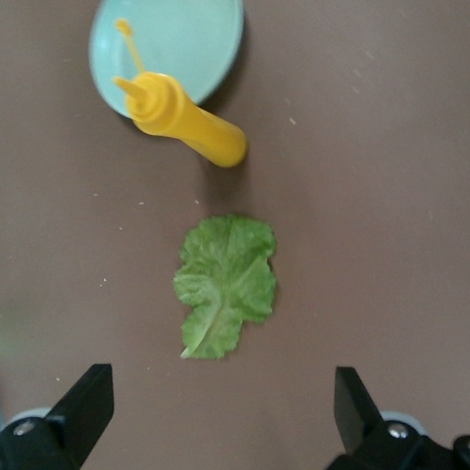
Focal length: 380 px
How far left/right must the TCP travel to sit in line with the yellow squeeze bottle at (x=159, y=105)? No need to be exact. 5 centimetres left
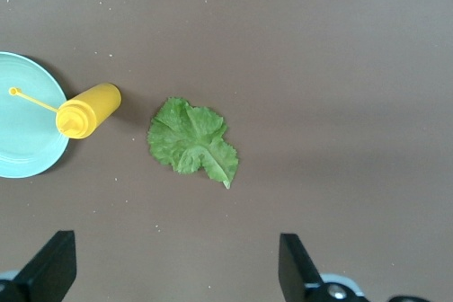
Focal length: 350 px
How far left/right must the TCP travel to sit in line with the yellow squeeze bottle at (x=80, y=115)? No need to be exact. 13 centimetres left
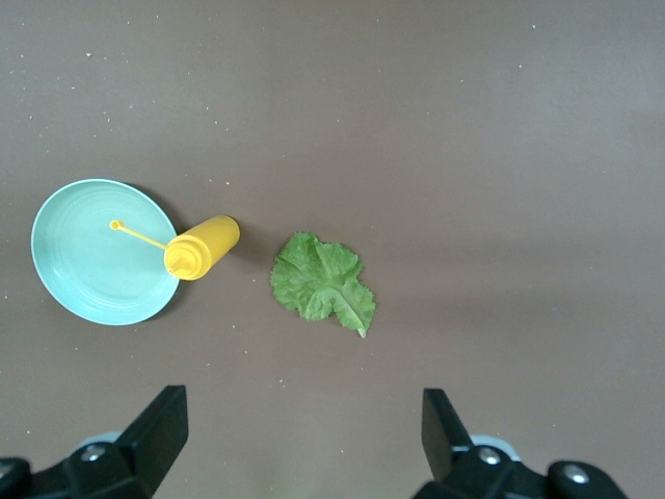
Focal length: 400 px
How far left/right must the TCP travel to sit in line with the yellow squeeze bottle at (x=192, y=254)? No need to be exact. 13 centimetres left
